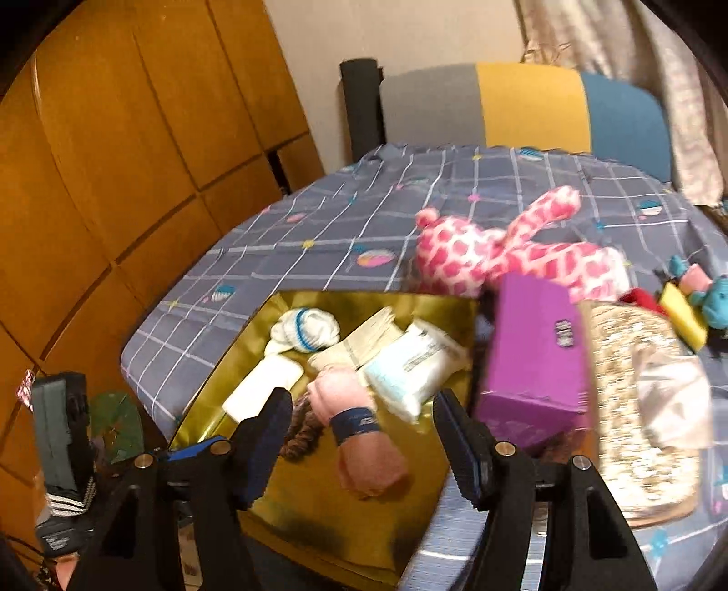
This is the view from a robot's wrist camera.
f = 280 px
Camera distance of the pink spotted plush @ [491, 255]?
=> Estimated at 26.0 cm.
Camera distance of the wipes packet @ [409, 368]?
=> Estimated at 25.7 cm.
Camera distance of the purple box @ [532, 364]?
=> Estimated at 13.1 cm.
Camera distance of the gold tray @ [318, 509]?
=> Estimated at 20.7 cm.
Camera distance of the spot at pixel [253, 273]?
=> Estimated at 54.3 cm.
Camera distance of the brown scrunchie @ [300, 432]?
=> Estimated at 25.1 cm.
